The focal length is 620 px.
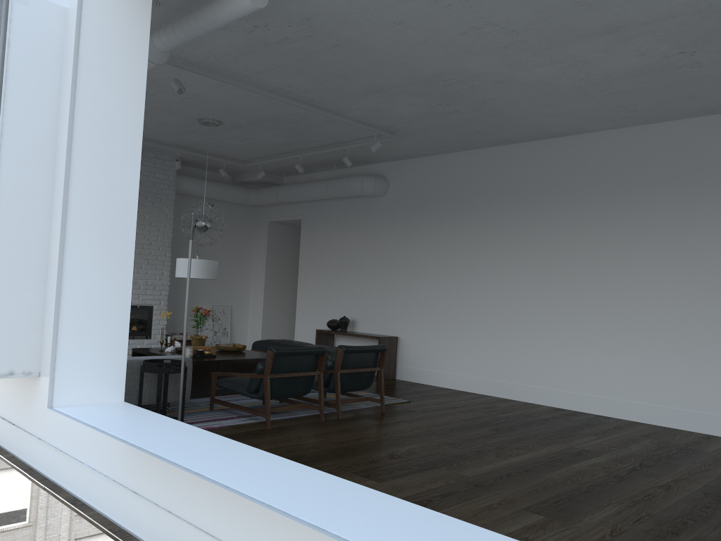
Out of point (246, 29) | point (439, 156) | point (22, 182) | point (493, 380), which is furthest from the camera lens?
point (439, 156)

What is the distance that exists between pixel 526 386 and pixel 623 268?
1.83m

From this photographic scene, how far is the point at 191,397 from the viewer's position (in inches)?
256

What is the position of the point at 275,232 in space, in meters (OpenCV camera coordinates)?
(-1.58, -0.71, 11.60)

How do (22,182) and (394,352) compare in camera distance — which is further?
(394,352)

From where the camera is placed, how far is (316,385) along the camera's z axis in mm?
6246

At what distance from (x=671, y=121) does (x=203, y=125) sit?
17.7 feet

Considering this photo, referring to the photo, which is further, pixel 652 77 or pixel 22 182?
pixel 652 77

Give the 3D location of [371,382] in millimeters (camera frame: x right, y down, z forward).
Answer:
(113, 1159, 6447)

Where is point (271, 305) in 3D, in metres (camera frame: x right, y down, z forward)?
(-1.65, 0.64, 11.55)

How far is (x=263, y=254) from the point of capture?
37.7 ft

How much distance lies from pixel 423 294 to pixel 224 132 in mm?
3491

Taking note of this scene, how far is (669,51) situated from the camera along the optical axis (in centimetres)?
488

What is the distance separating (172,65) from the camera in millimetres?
5573

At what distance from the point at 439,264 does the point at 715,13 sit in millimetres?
4927

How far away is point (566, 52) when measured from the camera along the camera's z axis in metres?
5.01

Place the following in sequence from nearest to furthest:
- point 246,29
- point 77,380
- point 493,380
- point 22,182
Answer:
point 77,380 → point 22,182 → point 246,29 → point 493,380

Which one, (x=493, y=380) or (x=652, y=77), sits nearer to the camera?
(x=652, y=77)

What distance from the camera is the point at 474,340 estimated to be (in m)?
8.19

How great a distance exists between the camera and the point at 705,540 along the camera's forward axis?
329 cm

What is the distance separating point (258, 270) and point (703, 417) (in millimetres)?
7678

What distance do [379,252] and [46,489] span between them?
6.46 meters

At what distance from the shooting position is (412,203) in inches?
357
